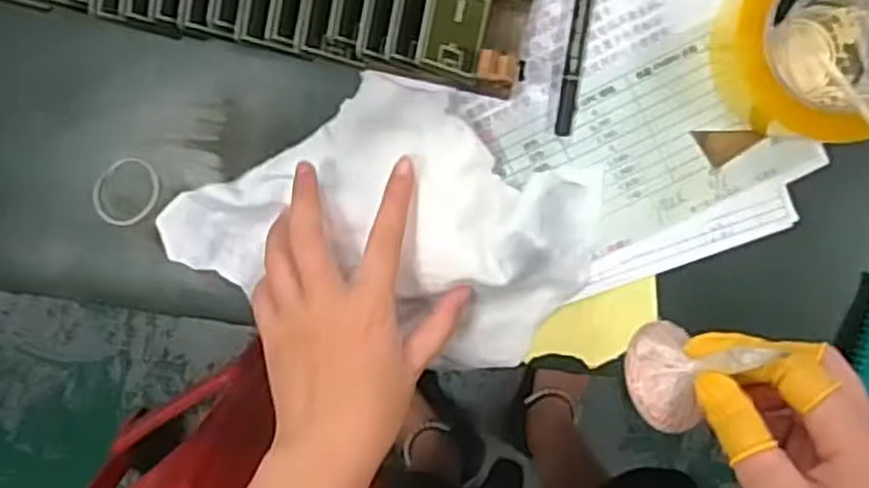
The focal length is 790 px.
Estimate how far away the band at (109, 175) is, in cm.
49.6
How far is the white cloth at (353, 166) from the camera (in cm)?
46.9
